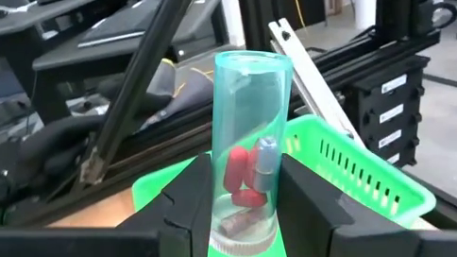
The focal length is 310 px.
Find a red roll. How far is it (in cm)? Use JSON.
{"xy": [238, 154], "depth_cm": 8.8}
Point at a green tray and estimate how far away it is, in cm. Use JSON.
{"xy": [360, 173], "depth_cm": 19.7}
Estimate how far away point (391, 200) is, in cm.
17.3
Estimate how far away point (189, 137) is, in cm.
34.8
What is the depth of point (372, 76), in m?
0.396
